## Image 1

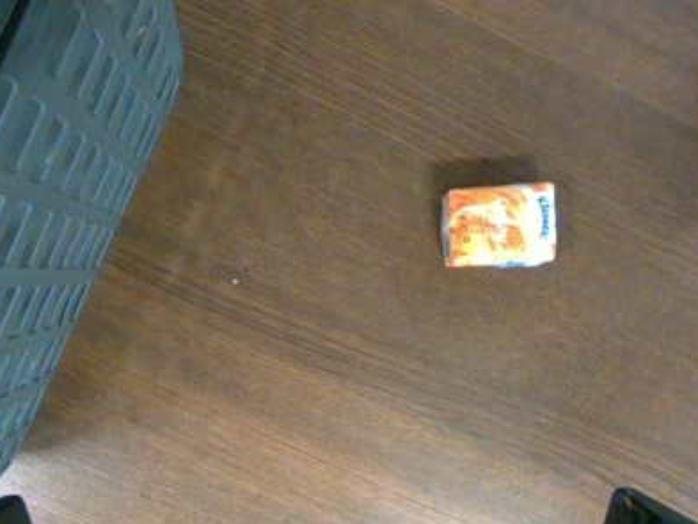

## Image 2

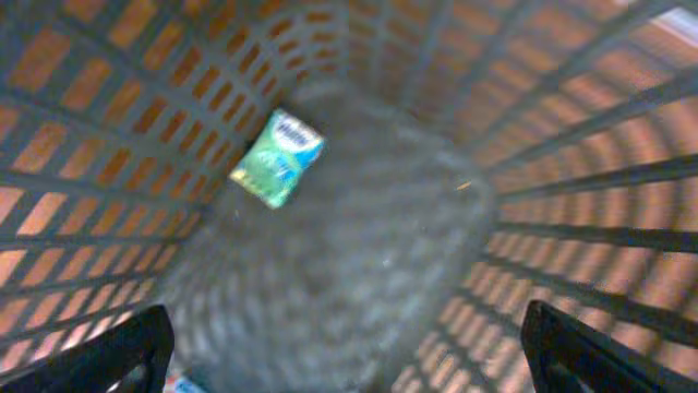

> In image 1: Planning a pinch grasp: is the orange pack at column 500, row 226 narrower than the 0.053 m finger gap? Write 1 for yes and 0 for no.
0
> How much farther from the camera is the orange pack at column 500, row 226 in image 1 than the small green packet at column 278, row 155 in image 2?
0.088 m
